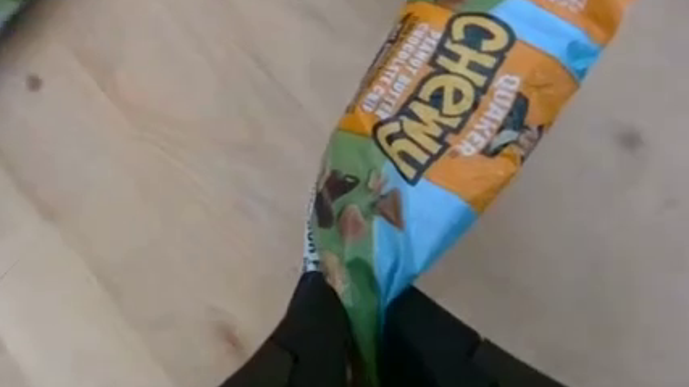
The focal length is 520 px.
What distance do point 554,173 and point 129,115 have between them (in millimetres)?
144

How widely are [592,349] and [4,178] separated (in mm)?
215

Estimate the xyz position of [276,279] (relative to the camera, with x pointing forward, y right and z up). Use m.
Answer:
(0.171, -0.023, -0.029)

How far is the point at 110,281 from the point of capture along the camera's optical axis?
18.4 centimetres

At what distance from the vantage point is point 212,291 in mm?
175

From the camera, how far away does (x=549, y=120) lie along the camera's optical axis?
93mm

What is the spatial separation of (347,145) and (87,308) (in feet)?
0.47

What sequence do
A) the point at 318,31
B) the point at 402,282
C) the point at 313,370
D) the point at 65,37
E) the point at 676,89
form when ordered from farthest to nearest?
1. the point at 65,37
2. the point at 318,31
3. the point at 676,89
4. the point at 402,282
5. the point at 313,370

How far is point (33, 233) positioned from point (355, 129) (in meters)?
0.16

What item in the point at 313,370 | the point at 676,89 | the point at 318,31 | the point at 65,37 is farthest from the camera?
the point at 65,37

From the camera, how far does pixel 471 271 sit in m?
0.16

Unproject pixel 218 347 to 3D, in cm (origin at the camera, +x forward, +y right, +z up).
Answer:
(17.4, -4.3, -5.3)

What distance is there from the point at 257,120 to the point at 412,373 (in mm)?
119

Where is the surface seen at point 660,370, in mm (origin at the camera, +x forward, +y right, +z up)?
(145, 85, -48)

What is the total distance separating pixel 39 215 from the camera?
19.2cm

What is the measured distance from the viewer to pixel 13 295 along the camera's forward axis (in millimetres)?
193

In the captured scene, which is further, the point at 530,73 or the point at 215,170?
the point at 215,170

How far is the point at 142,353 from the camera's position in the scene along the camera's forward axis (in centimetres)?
18.0

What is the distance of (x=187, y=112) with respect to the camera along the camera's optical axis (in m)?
0.18

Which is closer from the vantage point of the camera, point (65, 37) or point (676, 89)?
point (676, 89)

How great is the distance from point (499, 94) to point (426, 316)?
1.56 inches

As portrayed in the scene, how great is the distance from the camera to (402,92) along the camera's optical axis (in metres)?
0.09

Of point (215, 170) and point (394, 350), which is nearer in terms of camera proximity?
point (394, 350)
